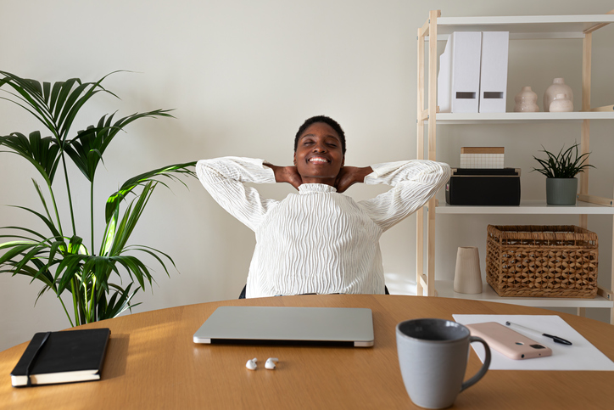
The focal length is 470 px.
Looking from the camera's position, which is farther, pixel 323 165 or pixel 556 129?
pixel 556 129

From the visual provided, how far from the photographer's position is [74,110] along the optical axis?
1.75 m

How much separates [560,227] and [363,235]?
43.7 inches

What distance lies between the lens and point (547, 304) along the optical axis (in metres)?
1.88

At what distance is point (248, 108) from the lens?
2.24 m

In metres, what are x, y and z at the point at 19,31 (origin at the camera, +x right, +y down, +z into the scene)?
(-1.31, -0.78, 2.15)

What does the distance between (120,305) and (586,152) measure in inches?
83.0

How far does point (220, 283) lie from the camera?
2.34 metres

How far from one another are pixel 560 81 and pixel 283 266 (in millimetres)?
1447

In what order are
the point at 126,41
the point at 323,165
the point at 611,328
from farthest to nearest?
1. the point at 126,41
2. the point at 323,165
3. the point at 611,328

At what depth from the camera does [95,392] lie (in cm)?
56

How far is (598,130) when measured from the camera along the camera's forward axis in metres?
2.21

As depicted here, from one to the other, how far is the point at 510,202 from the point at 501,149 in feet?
0.73

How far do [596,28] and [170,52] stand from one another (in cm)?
186

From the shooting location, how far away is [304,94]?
2238 millimetres

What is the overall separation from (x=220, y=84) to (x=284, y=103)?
12.2 inches

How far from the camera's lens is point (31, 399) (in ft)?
1.79

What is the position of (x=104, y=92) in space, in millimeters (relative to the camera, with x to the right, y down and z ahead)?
(-936, -518, 2197)

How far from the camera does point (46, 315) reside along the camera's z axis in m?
2.29

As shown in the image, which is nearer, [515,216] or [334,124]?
[334,124]

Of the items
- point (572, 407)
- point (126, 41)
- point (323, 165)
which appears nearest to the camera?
point (572, 407)

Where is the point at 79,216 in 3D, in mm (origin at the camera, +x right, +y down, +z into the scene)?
(-1087, 53, 2266)

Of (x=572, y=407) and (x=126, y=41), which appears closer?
(x=572, y=407)
